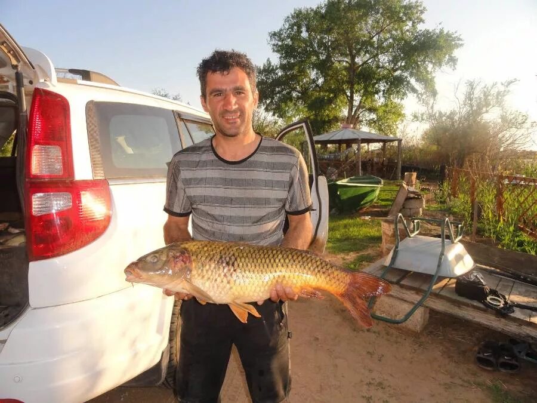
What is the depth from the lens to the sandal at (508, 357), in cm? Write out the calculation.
Opposite edges: (508, 343), (508, 371)
Actual size parallel to the image plane ≈ 29.0 cm
Apparent size = 371 - 343 = 28 px
Focal length ≈ 310 px
Distance from the camera = focal length * actual size / apparent size = 310 * 29.0 / 28 = 321.1 cm
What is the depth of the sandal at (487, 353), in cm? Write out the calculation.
Opposite edges: (486, 341), (486, 369)
Actual size parallel to the image plane ≈ 30.4 cm
Apparent size = 369 - 341 = 28 px
Distance from the camera = focal length * actual size / apparent size = 310 * 30.4 / 28 = 336.6 cm
